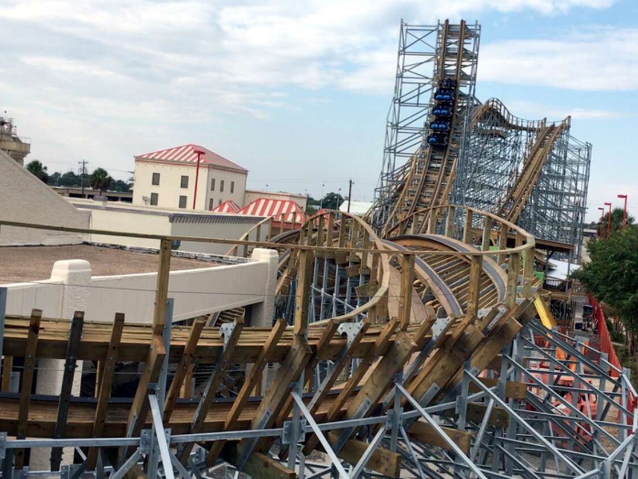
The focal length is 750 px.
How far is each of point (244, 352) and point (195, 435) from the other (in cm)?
73

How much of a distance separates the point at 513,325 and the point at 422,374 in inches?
49.5

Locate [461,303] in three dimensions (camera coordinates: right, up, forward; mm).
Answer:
(2154, -971, 11441)

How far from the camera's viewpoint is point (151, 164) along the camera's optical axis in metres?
50.4

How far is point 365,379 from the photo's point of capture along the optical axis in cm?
790

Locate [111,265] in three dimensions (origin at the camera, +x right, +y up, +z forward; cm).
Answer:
(-380, -48, 1372)

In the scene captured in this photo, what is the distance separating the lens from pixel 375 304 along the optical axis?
838 cm

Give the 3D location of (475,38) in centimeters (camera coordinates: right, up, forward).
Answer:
(814, 1041, 3916)

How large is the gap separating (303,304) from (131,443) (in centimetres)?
166

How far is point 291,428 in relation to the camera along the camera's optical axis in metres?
6.22

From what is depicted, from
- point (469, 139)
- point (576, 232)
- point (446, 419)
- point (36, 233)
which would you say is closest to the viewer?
point (446, 419)

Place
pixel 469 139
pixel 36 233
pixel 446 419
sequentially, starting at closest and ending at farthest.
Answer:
pixel 446 419 → pixel 36 233 → pixel 469 139

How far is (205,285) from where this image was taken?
13344mm

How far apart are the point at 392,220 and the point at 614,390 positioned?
63.8ft

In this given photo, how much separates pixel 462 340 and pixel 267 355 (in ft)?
7.54

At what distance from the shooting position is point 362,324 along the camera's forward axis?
20.3 ft

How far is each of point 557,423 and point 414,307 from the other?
8.56 ft

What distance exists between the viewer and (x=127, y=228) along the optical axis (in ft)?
90.1

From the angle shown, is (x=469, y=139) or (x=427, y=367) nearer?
(x=427, y=367)

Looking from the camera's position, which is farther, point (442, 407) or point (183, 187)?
point (183, 187)

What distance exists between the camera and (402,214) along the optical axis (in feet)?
112

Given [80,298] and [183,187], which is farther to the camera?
[183,187]

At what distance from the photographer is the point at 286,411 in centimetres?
630
